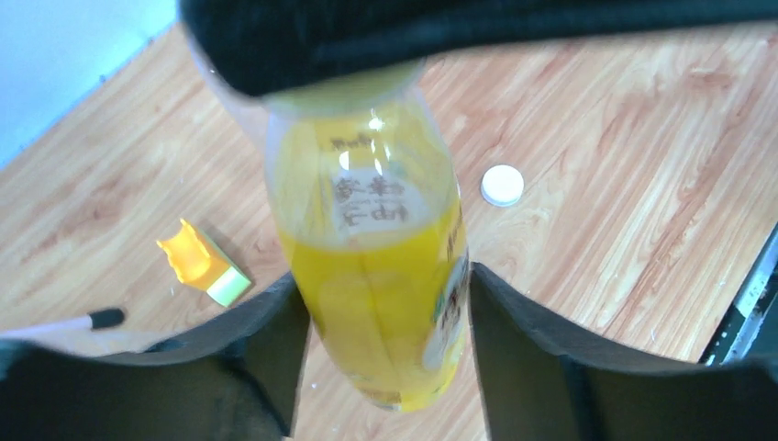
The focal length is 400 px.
**Question:** Which way should a wrist camera swing, right or left, to re-center its view from the white cap at 502,184 to the yellow bottle at 376,276?
**Answer:** left

**Question:** Which side of the yellow bottle at 376,276 needs a block so the white cap at 502,184 can't slide sideways into it, left or right, from the camera's view?
**Answer:** right

**Question:** If the photo were rotated 90 degrees clockwise, which would be further left: the white cap at 502,184 or the yellow bottle at 376,276?
**Answer:** the yellow bottle

